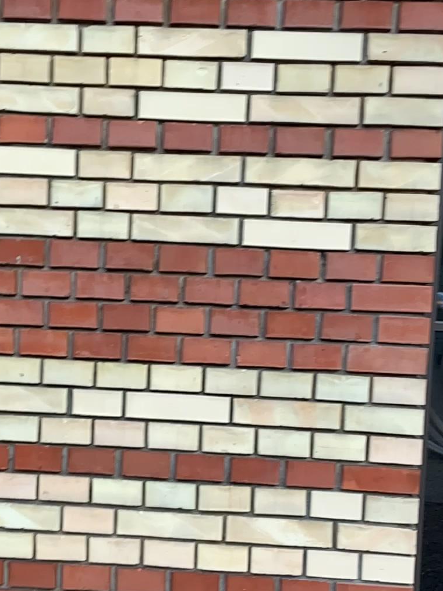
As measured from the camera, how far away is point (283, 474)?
2151 millimetres

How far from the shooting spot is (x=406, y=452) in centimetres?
216

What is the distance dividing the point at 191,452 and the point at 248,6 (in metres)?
1.04

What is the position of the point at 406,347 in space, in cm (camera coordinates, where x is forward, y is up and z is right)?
(215, -12, 43)

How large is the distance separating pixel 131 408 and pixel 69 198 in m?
0.51

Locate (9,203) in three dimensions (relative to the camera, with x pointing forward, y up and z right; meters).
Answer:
(2.18, 0.22, -0.50)

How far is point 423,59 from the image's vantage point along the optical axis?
2.15 meters

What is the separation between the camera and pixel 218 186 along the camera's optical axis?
217 cm

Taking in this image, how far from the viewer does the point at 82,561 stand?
2.17 metres

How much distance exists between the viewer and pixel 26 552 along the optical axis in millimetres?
2179

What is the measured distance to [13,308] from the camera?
7.16ft

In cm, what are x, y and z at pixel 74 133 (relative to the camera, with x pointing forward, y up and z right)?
(218, 38, -34)

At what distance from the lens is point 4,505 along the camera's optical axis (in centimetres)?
218

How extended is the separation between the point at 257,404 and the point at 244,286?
276 mm

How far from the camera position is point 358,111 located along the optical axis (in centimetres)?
215
